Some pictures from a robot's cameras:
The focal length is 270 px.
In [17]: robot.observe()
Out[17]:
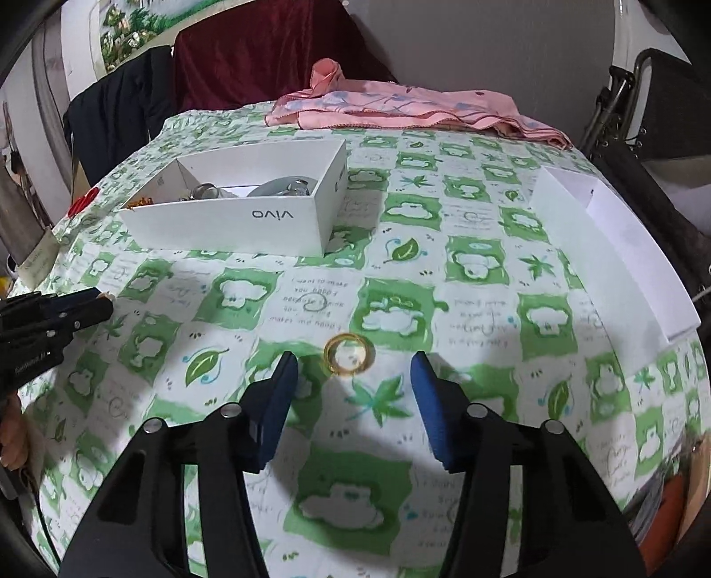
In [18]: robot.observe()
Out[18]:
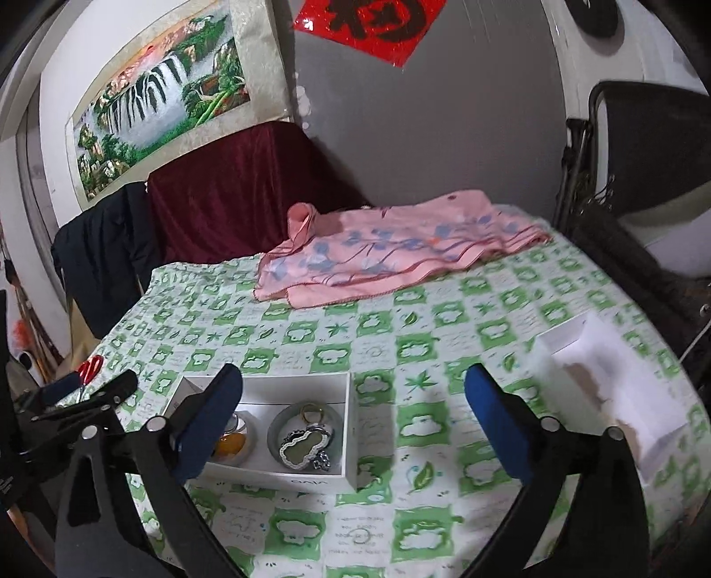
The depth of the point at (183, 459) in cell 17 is 0.059 m.
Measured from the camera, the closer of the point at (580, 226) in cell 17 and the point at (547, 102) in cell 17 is the point at (580, 226) in cell 17.
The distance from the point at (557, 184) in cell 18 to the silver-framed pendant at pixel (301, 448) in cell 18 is 0.882 m.
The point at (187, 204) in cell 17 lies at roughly 0.151 m from the camera.
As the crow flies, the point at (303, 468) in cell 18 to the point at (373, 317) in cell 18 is 0.206 m.
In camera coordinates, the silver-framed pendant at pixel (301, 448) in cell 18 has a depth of 0.192 m.
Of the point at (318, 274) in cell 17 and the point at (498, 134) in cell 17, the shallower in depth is the point at (318, 274) in cell 17.
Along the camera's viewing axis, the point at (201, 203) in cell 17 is 0.150 m out.
